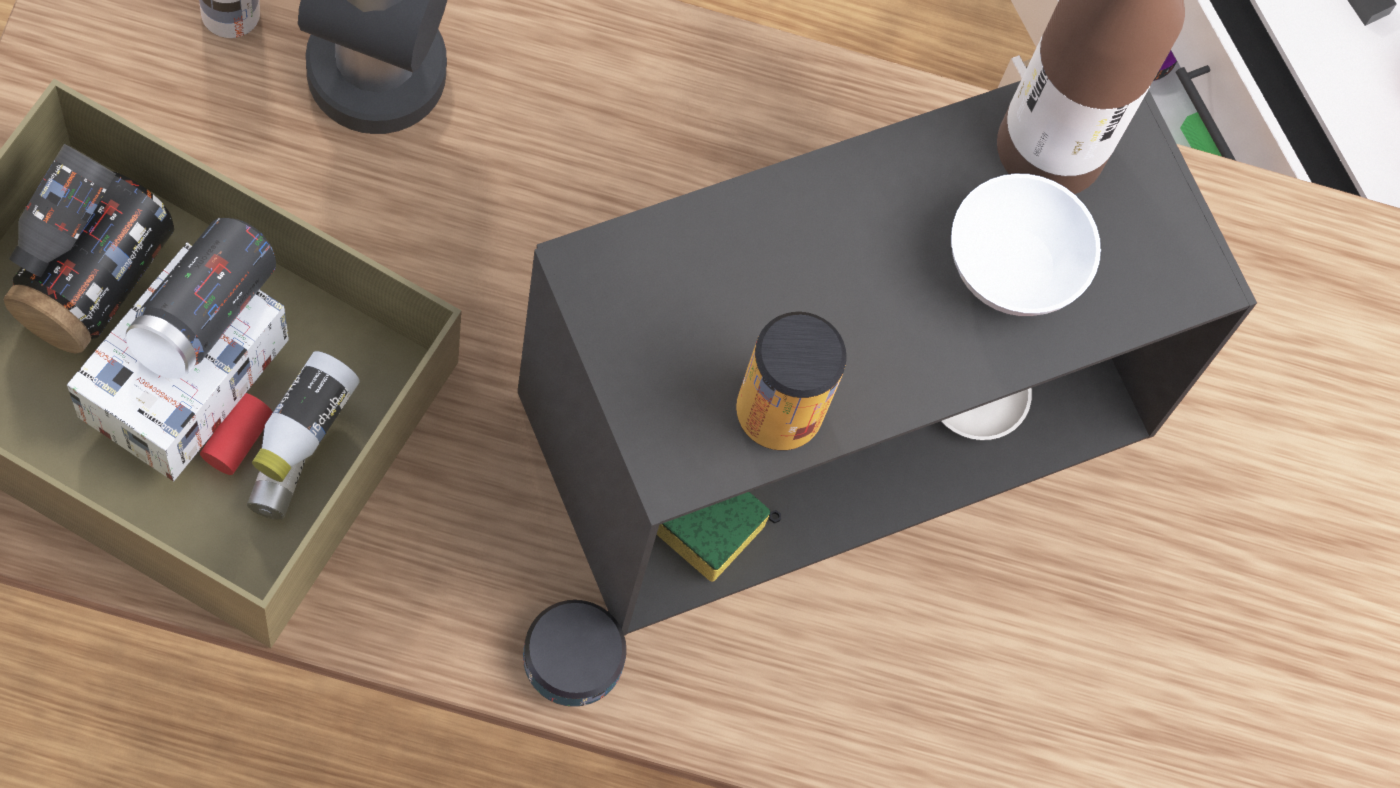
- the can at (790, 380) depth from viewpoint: 6.4 feet
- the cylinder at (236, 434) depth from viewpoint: 7.6 feet
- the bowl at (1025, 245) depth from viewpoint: 7.0 feet
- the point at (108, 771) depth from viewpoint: 10.3 feet
